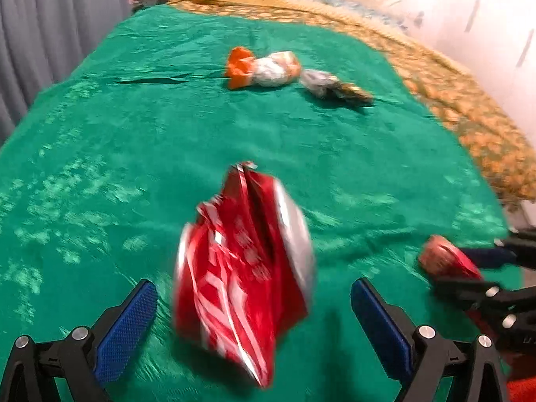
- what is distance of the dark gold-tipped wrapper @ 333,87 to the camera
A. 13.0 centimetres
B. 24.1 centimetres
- B
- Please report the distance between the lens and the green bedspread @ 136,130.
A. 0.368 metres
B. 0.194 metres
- B
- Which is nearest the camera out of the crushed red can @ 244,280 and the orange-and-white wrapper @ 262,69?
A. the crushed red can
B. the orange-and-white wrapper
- A
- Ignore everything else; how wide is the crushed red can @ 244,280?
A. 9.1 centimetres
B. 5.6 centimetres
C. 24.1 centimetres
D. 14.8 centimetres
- B
